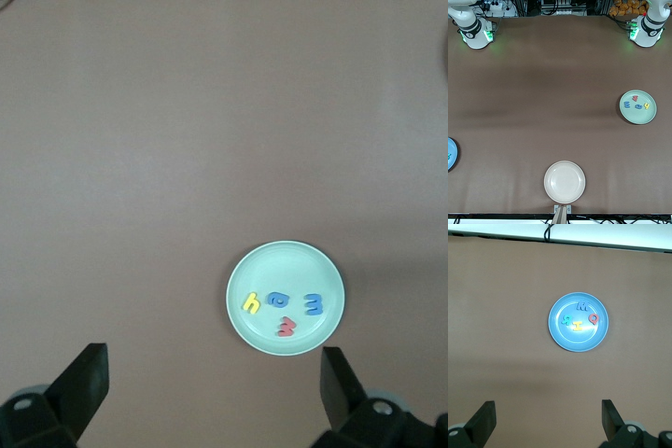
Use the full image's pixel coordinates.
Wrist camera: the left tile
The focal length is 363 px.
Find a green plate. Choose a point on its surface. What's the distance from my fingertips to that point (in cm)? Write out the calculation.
Where the fingertips would meet: pixel (215, 364), depth ≈ 16.4 cm
Green plate: pixel (263, 271), depth ≈ 62.8 cm
Ahead = object depth - fingertip depth = 62.8 - 16.4 = 46.4 cm
Right of the fingertips ≈ 5.5 cm
Down from the fingertips ≈ 1.2 cm
Distance = √(ahead² + right² + down²) = √(46.4² + 5.5² + 1.2²) = 46.7 cm
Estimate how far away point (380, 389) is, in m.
0.65
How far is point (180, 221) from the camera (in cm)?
62.9
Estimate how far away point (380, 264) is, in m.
0.63
